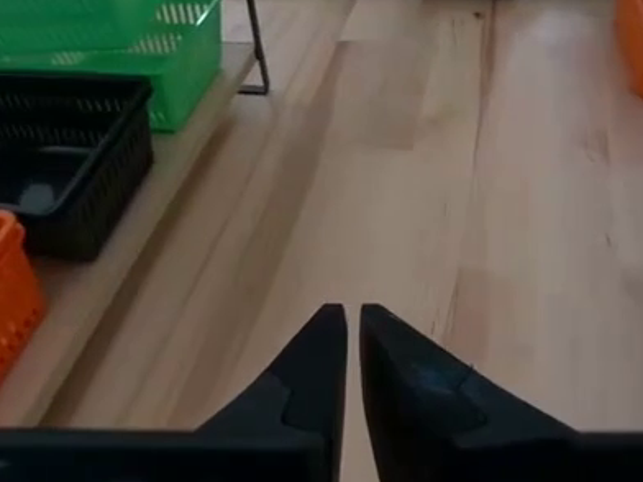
Between pixel <130, 164> and pixel <638, 397>, the nearer to the camera turns out to be pixel <638, 397>.
Between pixel <527, 41> and pixel <584, 364>, the greater distance from the camera belongs to pixel <527, 41>.
The scene depth at pixel <484, 113> is 43 centimeters.
In this image, the depth of pixel <10, 330> is roughly 25 centimeters.
Pixel <502, 153> has a depth from the camera of 40 centimeters.
